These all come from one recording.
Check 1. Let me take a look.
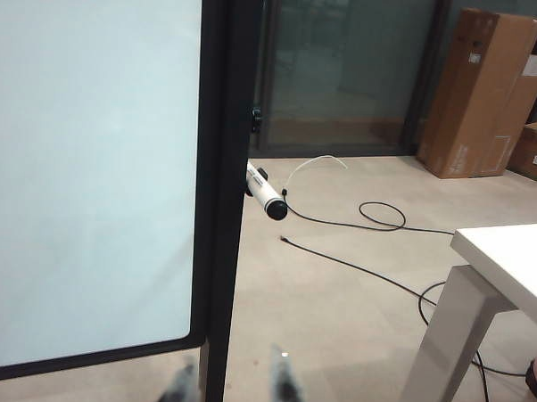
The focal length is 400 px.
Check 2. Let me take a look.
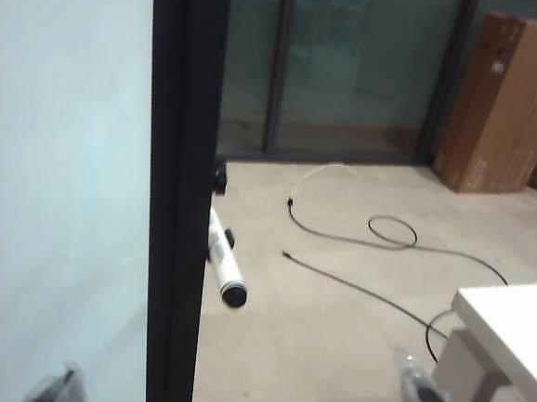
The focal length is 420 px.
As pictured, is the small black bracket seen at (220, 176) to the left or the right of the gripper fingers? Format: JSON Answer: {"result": "left"}
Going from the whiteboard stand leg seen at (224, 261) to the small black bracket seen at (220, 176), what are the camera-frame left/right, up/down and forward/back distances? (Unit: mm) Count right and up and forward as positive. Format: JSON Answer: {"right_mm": -3, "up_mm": 55, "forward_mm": 1}
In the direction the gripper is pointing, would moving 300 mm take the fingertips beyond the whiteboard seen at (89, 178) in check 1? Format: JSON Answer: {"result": true}
